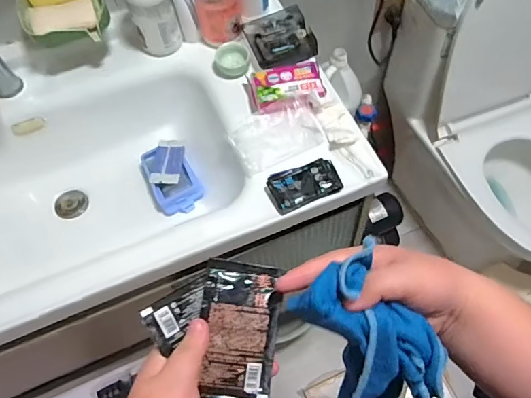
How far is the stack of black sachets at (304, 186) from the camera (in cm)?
69.8
